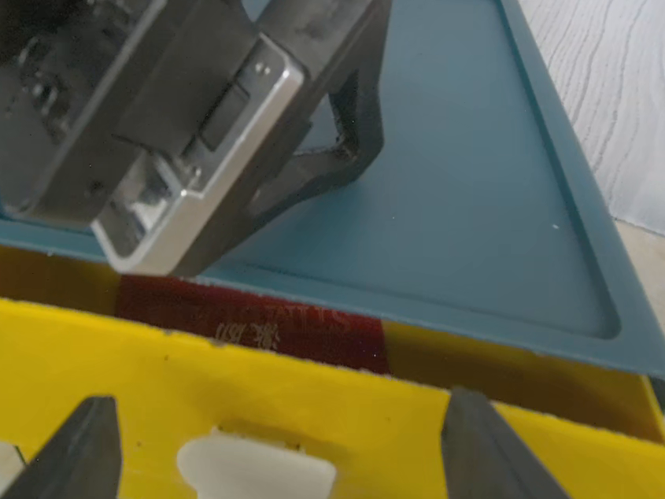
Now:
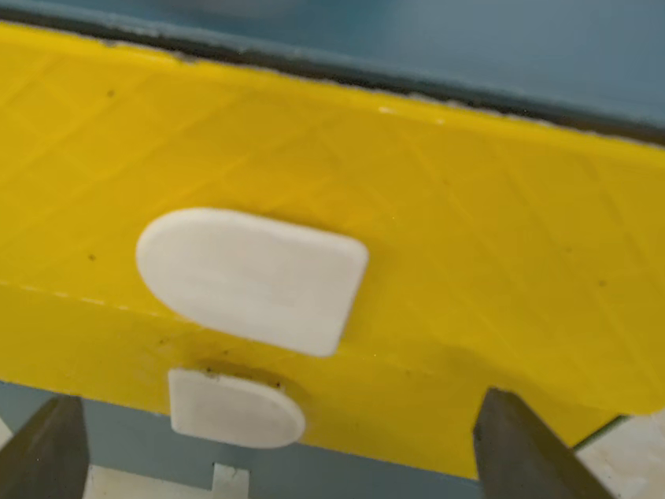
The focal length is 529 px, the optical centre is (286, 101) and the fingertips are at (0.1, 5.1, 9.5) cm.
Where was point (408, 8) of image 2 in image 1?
[370, 246]
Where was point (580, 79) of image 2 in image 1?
[477, 303]
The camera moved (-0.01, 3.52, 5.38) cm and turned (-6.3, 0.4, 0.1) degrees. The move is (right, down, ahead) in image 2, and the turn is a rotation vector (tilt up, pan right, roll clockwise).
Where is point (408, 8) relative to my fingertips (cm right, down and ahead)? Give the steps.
In image 1: (370, 246)
Lens distortion: small, but non-square pixels can throw off triangulation
Depth by eye ≈ 9.2 cm
Right of the camera = (x − centre x) × depth ÷ focal length = (408 − 286) × 9.2 ÷ 529 = 2.1 cm
Down from the camera = (y − centre y) × depth ÷ focal length = (8 − 101) × 9.2 ÷ 529 = -1.6 cm
From the fingertips = (right, down, depth) − fingertips = (2.1, -1.6, 9.2) − (0.1, 5.1, 9.5) = (2.0, -6.7, -0.3) cm
Between the fingers? no
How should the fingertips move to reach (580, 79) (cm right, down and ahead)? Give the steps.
In image 1: (477, 303)
Lens distortion: small, but non-square pixels can throw off triangulation
Depth by eye ≈ 8.3 cm
Right of the camera = (x − centre x) × depth ÷ focal length = (580 − 286) × 8.3 ÷ 529 = 4.6 cm
Down from the camera = (y − centre y) × depth ÷ focal length = (79 − 101) × 8.3 ÷ 529 = -0.3 cm
From the fingertips = (right, down, depth) − fingertips = (4.6, -0.3, 8.3) − (0.1, 5.1, 9.5) = (4.5, -5.4, -1.2) cm
Between the fingers? no
